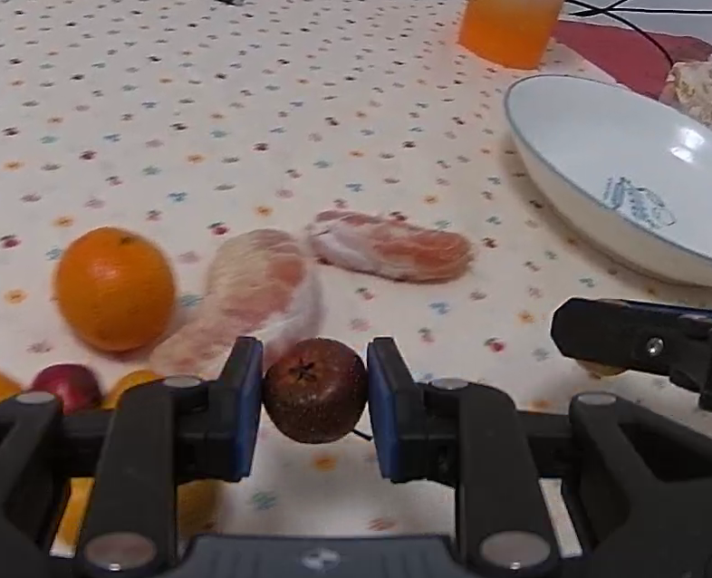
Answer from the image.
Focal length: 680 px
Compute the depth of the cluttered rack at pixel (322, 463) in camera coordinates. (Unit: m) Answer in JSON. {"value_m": null}
From the camera, how far is pixel (145, 539)? (Unit: m) Answer in JSON. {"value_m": 0.066}
Find a dark red fruit. Give the pixel, then the depth in m. Answer in JSON. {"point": [313, 390], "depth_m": 0.136}
